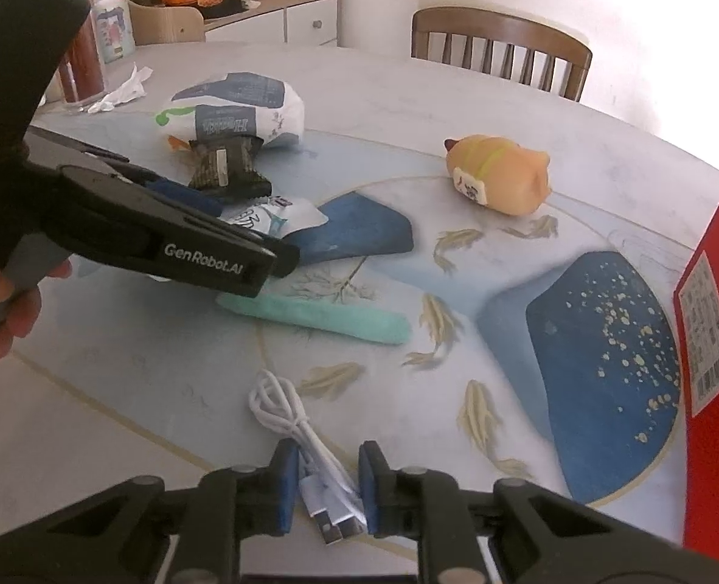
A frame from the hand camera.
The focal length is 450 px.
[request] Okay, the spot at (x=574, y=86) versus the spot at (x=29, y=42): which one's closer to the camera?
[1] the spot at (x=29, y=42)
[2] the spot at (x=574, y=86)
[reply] [1] the spot at (x=29, y=42)
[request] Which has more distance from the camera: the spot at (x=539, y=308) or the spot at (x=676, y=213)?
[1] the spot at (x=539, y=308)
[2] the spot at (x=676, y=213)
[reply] [2] the spot at (x=676, y=213)
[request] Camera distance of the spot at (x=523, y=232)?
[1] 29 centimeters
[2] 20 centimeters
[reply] [1] 29 centimeters
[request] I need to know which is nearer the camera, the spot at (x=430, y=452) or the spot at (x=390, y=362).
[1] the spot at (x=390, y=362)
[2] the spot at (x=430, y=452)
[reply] [2] the spot at (x=430, y=452)
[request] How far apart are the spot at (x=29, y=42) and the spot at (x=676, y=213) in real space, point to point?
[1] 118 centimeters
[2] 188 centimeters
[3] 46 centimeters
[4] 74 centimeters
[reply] [3] 46 centimeters
